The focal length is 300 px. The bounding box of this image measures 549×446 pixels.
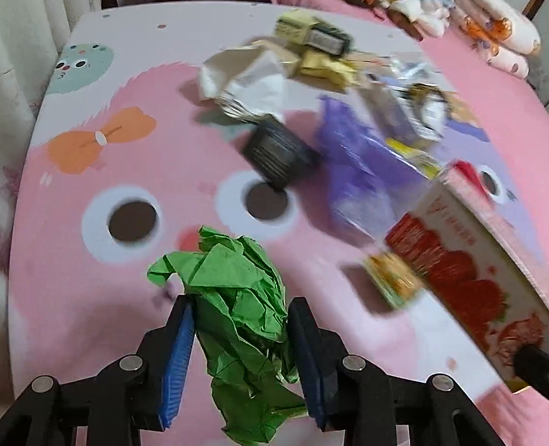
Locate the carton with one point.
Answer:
(475, 284)

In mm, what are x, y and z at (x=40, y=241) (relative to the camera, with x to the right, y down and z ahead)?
(-179, 14, 184)

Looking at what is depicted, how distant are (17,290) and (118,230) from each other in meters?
0.097

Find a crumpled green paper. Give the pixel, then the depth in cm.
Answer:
(240, 313), 9.9 cm

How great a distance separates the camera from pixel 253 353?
0.315ft

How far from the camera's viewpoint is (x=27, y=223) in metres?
0.187

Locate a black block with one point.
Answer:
[277, 150]

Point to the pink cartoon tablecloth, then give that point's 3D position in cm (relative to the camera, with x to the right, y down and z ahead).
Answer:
(109, 318), at (-11.0, 6.5, 17.6)

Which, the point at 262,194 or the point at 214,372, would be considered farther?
the point at 262,194

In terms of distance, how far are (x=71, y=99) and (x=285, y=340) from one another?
321 mm

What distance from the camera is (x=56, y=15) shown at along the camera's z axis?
0.331 metres

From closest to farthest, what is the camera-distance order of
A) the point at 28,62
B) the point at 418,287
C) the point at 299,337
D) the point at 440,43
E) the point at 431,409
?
1. the point at 431,409
2. the point at 299,337
3. the point at 418,287
4. the point at 28,62
5. the point at 440,43

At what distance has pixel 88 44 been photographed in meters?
0.304

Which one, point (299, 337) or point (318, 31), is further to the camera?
point (318, 31)

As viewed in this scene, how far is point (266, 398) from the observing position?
0.095 m

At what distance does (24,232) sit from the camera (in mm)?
183

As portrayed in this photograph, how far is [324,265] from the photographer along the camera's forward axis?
231mm

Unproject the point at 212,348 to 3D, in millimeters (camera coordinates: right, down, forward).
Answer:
(-22, 46, 103)

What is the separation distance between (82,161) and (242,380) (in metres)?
0.229

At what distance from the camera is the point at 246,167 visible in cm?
25.7

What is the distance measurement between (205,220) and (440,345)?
228mm
